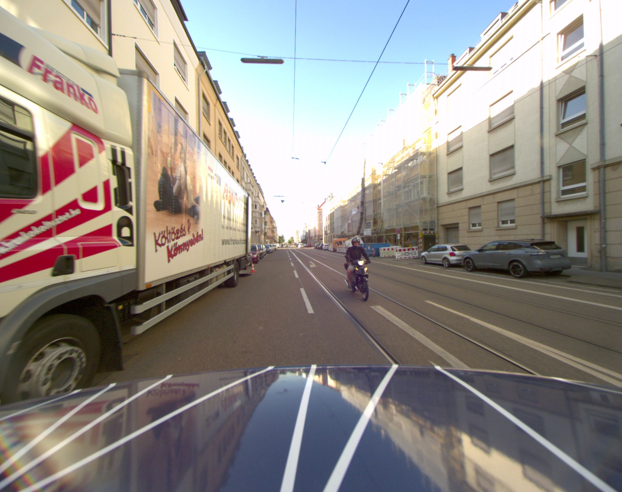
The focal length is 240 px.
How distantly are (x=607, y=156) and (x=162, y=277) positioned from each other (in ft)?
54.5

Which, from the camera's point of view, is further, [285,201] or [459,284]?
[285,201]

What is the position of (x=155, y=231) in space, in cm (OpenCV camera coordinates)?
(-231, -21, 361)

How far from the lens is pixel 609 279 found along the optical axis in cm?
918

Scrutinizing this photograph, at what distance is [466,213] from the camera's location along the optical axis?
58.9 ft

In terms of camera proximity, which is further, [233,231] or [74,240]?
[233,231]

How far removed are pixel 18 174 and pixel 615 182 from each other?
16919 mm

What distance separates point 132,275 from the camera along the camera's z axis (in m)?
3.11

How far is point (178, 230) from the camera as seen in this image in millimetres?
4352

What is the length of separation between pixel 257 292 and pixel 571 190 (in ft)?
50.7

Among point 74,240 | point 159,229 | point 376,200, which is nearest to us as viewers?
point 74,240

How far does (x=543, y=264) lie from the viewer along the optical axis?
9.33m

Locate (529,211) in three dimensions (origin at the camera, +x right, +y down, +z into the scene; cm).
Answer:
(1221, -193, 1324)

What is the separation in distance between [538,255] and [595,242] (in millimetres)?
3741

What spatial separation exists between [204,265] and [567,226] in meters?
16.6

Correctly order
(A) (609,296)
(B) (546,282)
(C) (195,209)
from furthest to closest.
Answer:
(B) (546,282), (A) (609,296), (C) (195,209)

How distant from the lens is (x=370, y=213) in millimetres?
33247

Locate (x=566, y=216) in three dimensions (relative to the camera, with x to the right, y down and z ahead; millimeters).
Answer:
(12089, -1404, 11187)

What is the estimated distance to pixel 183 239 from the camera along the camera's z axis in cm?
458

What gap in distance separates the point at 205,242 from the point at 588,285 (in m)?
12.5

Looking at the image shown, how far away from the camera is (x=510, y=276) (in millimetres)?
10941

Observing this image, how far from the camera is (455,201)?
18.9 m

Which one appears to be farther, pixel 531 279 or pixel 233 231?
pixel 531 279
